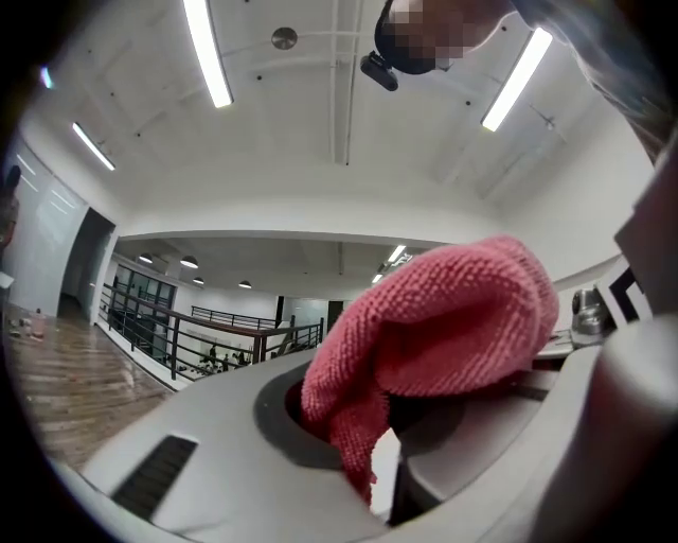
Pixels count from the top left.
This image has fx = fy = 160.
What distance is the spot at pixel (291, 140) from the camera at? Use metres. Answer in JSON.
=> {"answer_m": 1.923}
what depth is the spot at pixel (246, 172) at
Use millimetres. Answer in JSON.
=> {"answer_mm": 2031}
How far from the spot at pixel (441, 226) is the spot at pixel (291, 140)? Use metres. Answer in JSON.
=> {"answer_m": 2.467}
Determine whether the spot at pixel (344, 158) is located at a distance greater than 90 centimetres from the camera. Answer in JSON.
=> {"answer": true}
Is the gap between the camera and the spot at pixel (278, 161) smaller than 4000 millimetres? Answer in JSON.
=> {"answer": true}
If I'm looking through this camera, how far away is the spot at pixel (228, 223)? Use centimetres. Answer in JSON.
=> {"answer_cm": 175.7}
